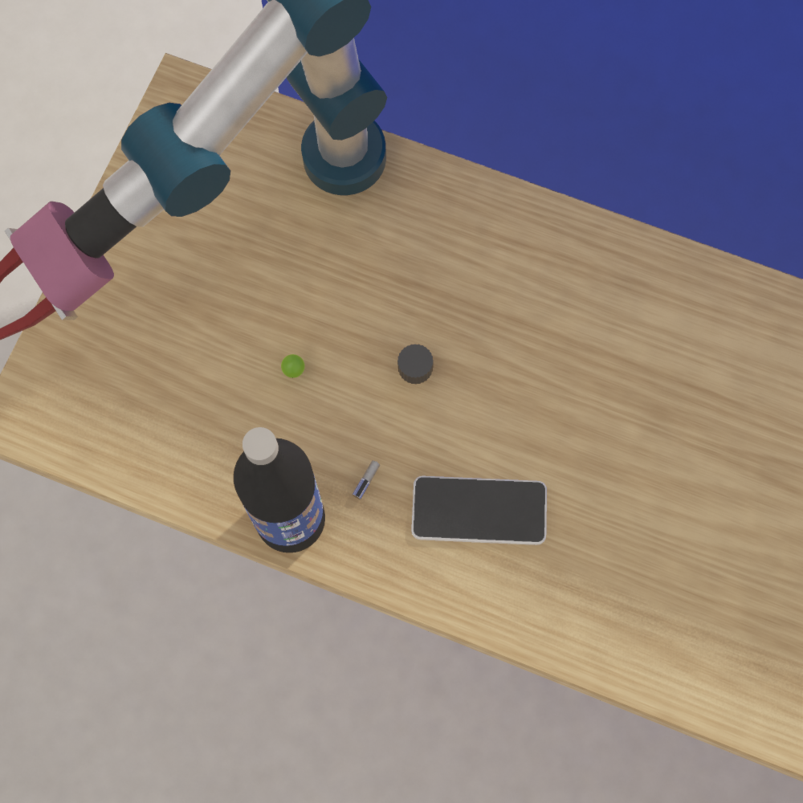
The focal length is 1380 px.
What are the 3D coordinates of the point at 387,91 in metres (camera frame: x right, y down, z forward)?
(-0.021, -0.466, 2.077)

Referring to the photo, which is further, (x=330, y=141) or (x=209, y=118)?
(x=330, y=141)

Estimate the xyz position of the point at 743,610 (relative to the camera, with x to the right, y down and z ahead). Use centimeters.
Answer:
(36.2, 22.2, 146.4)

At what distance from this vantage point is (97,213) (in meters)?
1.348

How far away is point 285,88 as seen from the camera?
7.217 feet

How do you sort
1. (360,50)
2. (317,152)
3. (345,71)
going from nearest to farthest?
1. (345,71)
2. (317,152)
3. (360,50)

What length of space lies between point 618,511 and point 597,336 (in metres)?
0.202

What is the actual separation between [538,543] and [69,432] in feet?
1.742

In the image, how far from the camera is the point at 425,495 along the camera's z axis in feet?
4.916

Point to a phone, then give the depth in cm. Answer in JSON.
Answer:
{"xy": [479, 510], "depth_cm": 149.2}

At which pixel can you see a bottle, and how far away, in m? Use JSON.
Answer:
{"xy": [279, 491], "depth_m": 1.288}

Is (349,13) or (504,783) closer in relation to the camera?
(349,13)

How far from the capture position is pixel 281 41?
1285 mm

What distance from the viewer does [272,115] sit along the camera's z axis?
1.648 metres

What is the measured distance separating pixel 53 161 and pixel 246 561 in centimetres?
88.5

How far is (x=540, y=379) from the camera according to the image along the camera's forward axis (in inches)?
60.81

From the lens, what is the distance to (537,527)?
1486 millimetres

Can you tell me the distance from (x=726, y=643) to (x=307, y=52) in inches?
29.15

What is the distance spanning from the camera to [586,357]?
1551mm
